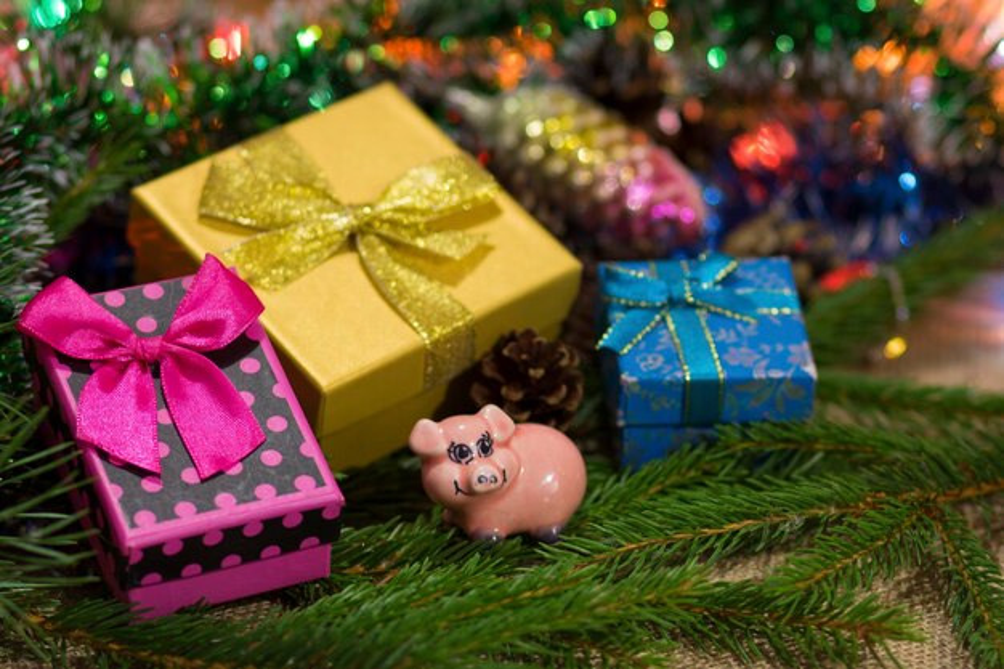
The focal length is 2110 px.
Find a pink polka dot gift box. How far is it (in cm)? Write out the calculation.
Position in the image: (183, 440)
Opposite edges: (68, 279), (267, 587)
Apparent size = sqrt((267 - 68)**2 + (587 - 279)**2) = 367 px
Physical size ~ 7.6 cm
Distance from the camera = focal length * physical size / apparent size = 2110 * 7.6 / 367 = 43.7 cm
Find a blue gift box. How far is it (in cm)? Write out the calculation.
Position in the image: (701, 348)
Opposite edges: (603, 371), (804, 324)
Apparent size = sqrt((804 - 603)**2 + (371 - 324)**2) = 206 px
Physical size ~ 4.8 cm
Distance from the camera = focal length * physical size / apparent size = 2110 * 4.8 / 206 = 49.2 cm
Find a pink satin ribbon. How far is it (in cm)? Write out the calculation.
Position in the image: (178, 361)
Opposite edges: (28, 307), (262, 432)
Apparent size = sqrt((262 - 28)**2 + (432 - 307)**2) = 265 px
Physical size ~ 5.6 cm
Distance from the camera = focal length * physical size / apparent size = 2110 * 5.6 / 265 = 44.6 cm
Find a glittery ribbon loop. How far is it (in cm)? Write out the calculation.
Position in the image: (372, 228)
Opposite edges: (209, 174), (472, 318)
Apparent size = sqrt((472 - 209)**2 + (318 - 174)**2) = 300 px
Physical size ~ 7.1 cm
Distance from the camera = focal length * physical size / apparent size = 2110 * 7.1 / 300 = 49.9 cm
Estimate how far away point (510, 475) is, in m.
0.457
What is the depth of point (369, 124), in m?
0.524
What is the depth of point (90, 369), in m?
0.443
